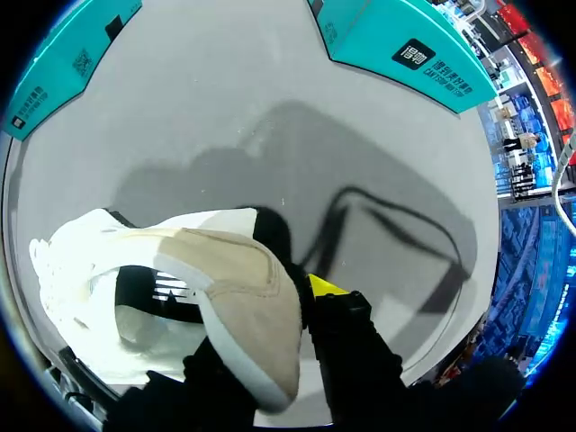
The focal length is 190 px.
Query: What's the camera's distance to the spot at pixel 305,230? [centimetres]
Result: approximately 18.0cm
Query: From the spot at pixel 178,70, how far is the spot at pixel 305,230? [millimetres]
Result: approximately 244mm
